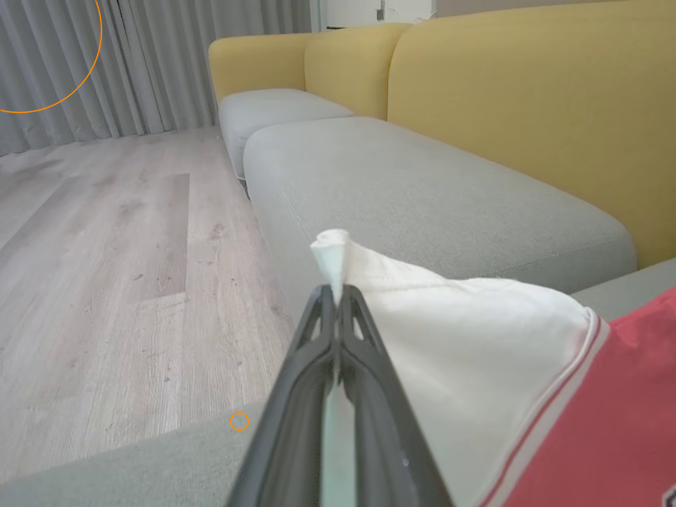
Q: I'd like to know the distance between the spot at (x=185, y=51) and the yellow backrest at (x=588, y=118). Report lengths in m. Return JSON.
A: {"value_m": 3.14}
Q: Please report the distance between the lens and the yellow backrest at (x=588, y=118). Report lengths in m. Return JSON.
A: {"value_m": 0.67}
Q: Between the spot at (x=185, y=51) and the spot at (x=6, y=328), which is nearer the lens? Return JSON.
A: {"value": "spot at (x=6, y=328)"}
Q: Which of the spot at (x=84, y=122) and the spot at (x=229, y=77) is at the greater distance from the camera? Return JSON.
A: {"value": "spot at (x=84, y=122)"}
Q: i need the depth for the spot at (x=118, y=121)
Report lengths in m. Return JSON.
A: {"value_m": 2.91}
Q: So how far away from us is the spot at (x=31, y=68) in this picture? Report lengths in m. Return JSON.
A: {"value_m": 2.55}
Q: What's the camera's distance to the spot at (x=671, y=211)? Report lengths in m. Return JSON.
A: {"value_m": 0.57}
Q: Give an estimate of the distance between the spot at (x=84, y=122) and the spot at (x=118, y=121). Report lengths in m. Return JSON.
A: {"value_m": 0.26}
